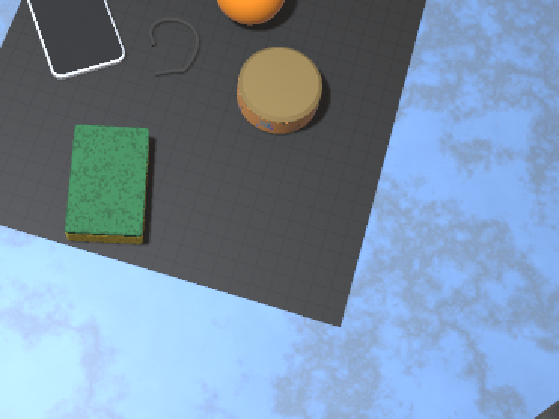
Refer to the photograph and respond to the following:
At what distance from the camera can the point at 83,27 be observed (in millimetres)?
1136

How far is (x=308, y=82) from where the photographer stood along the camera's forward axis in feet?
3.638

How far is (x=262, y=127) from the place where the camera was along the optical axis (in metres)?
1.113

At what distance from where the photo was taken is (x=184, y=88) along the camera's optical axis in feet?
3.713

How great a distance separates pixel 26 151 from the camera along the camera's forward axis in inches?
42.93

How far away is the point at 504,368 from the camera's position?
1.061m

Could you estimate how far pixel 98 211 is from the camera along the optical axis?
1.047 m

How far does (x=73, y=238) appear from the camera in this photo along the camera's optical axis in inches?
41.57

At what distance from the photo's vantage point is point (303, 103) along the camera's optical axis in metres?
1.100

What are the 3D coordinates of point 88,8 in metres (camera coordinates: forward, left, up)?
(1.144, 0.199, 0.209)
